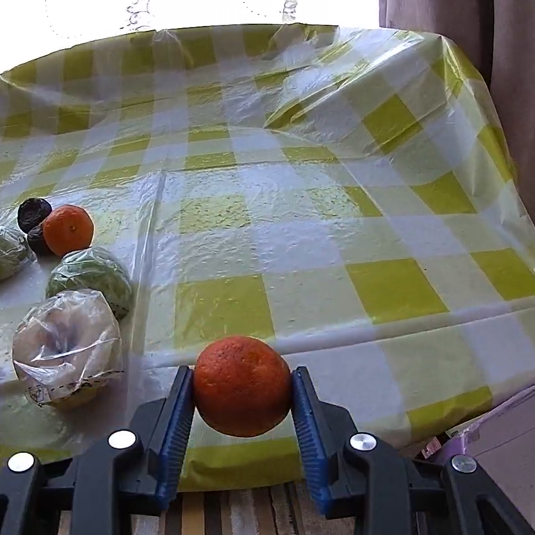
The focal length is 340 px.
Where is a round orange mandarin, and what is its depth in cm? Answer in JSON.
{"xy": [241, 392], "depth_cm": 10.9}
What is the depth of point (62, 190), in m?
0.354
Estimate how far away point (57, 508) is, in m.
0.059
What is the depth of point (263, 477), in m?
0.142
